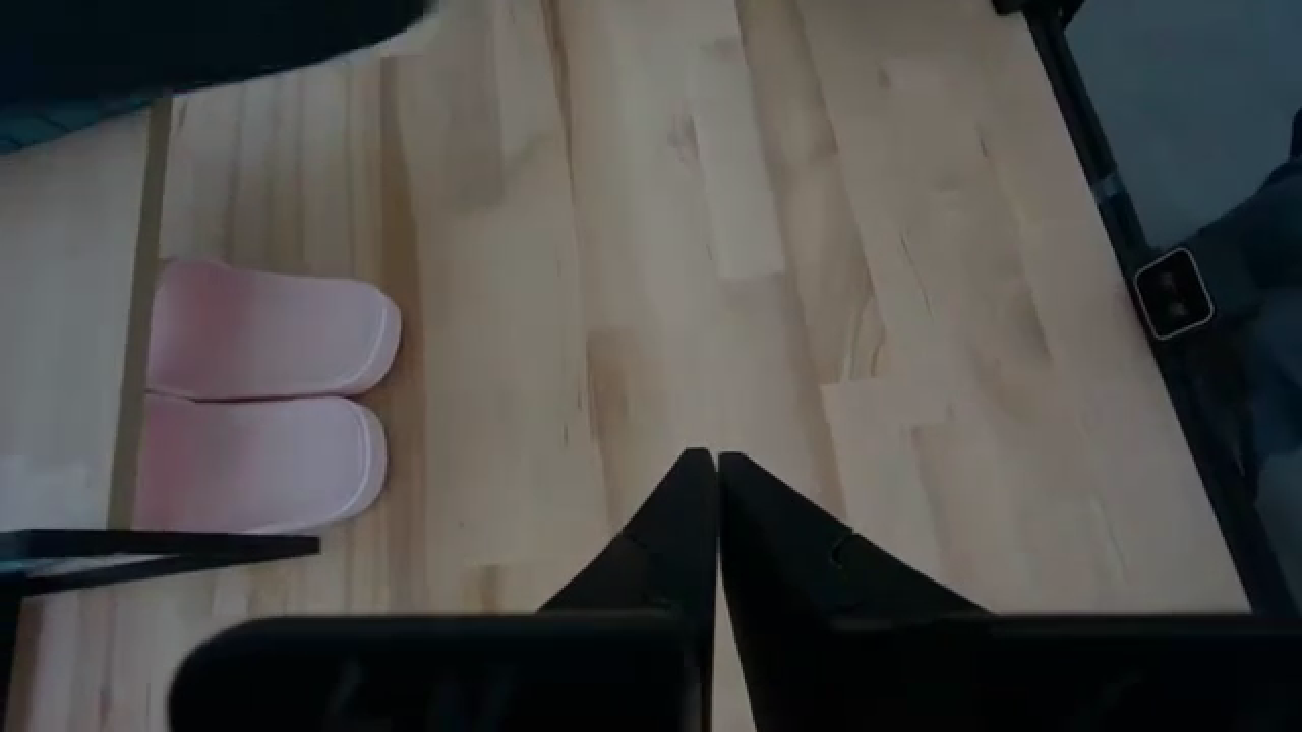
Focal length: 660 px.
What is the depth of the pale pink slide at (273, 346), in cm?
45.2
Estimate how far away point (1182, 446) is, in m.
0.373
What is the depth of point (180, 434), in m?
0.408
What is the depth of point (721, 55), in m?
0.481
